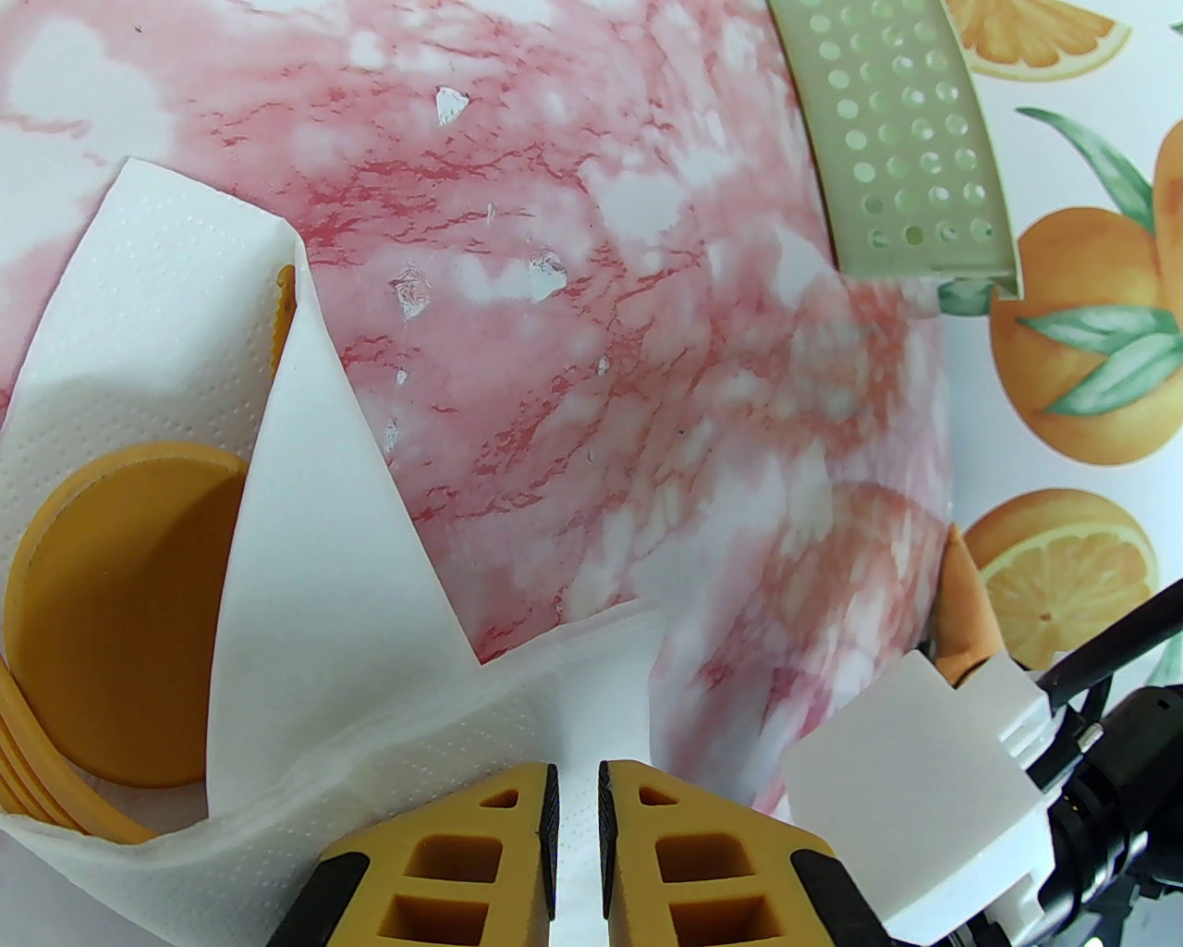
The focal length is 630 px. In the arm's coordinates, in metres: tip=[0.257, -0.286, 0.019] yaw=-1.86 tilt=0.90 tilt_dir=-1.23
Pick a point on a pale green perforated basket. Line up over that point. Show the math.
Pale green perforated basket: at (906, 149)
Where the gripper would land: (533, 760)
Error right in the image ≈ 0.171 m
Error up in the image ≈ 0.179 m
Image right, in the arm's axes = (cos(yaw), sin(yaw)) = (cos(-1.86), sin(-1.86)) = (-0.285, -0.958)
Image up, in the arm's axes = (-sin(yaw), cos(yaw)) = (0.958, -0.285)
Move = error right × image right + error up × image up = 0.171 × (-0.285, -0.958) + 0.179 × (0.958, -0.285) = (0.123, -0.215) m
Target = tip + move = (0.257, -0.286) + (0.123, -0.215) = (0.380, -0.501) m
Distance to move = √(0.123² + (-0.215)²) = 0.248 m
Lined up already (within 0.02 m)? 0.248 ≥ 0.02, so no
